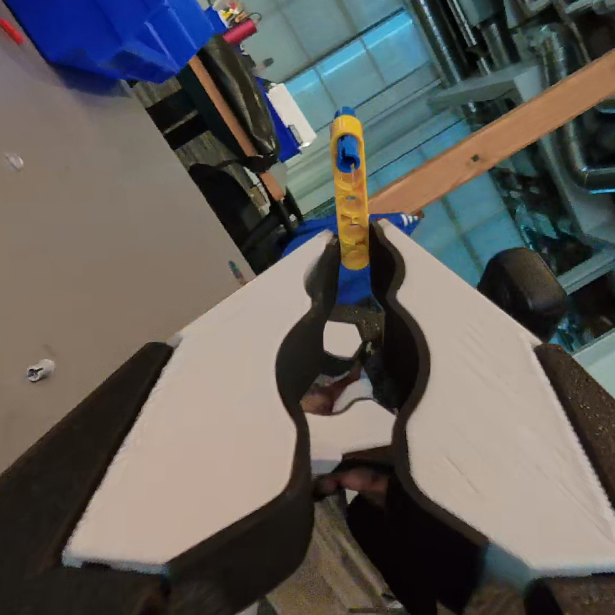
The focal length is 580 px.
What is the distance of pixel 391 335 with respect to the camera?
0.106 m

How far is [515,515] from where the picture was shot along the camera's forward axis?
0.221 feet

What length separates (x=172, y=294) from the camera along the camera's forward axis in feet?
1.237

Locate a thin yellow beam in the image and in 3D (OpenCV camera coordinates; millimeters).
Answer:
(349, 193), at (11, -27, 137)

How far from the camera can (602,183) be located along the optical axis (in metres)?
3.735

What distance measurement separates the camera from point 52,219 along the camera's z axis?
28.3cm

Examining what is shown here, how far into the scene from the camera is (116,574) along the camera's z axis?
0.215 ft
